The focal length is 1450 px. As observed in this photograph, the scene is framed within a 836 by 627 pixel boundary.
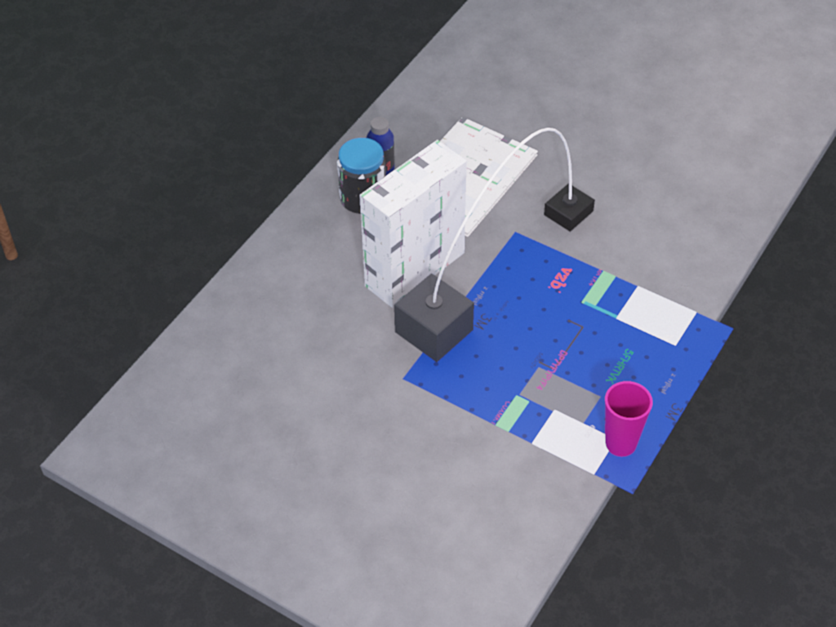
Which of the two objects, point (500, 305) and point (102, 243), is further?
point (102, 243)

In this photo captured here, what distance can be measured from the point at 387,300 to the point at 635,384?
17.60 inches

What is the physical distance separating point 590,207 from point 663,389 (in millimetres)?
371

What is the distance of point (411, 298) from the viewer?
2.237 metres

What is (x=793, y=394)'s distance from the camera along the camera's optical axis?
3.185 meters

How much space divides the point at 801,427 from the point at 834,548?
29.6 cm

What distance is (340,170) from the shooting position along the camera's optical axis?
7.819ft

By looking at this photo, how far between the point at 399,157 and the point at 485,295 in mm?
344

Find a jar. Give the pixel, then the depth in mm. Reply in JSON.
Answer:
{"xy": [358, 171], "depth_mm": 2362}

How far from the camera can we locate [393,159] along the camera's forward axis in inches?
97.92

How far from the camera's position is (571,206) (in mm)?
2408

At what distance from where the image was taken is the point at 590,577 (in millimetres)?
2909

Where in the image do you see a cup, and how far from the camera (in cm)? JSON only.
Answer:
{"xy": [625, 416], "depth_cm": 214.1}

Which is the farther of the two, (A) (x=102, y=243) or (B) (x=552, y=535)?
(A) (x=102, y=243)

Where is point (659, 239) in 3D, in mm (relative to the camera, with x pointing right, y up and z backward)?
(401, 123, -2407)

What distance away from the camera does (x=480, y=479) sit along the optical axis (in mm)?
2119

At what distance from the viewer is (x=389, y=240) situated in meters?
2.191

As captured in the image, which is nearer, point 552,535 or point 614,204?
point 552,535

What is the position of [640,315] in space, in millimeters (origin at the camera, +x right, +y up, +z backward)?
(355, -3, -2306)
